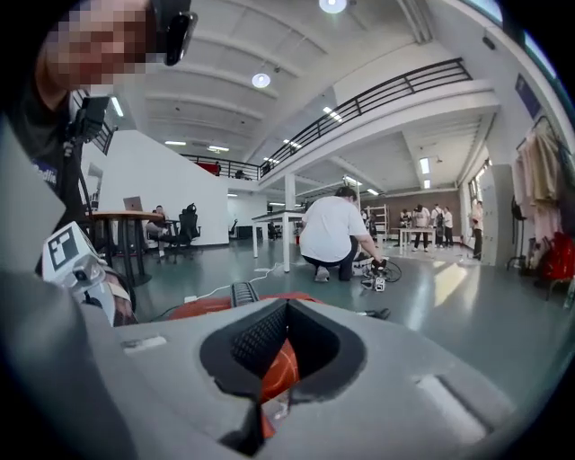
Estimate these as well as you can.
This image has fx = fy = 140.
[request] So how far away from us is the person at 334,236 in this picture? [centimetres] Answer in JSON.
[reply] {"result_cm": 129.0}
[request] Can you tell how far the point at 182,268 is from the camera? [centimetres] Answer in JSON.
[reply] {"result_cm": 165.2}
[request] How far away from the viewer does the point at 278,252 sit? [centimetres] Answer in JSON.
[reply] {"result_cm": 309.9}
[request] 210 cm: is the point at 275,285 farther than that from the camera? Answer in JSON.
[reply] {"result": false}
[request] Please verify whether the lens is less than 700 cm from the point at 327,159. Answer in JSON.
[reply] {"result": true}
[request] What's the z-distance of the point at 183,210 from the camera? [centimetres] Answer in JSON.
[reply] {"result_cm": 314.2}
